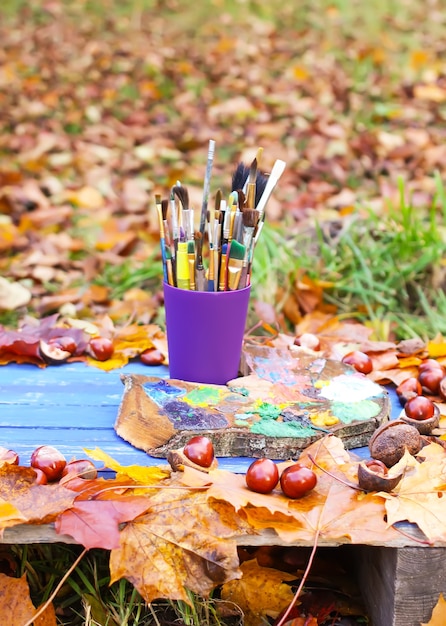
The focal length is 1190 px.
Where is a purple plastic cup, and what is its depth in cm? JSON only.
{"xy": [205, 333], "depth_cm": 132.8}
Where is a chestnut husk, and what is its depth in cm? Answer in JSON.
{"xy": [394, 442], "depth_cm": 122.0}
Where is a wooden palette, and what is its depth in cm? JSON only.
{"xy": [255, 407], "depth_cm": 130.0}
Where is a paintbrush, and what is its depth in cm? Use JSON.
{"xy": [207, 185], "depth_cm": 131.4}
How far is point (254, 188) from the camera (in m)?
1.304
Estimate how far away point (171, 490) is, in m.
1.161
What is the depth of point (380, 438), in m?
1.227
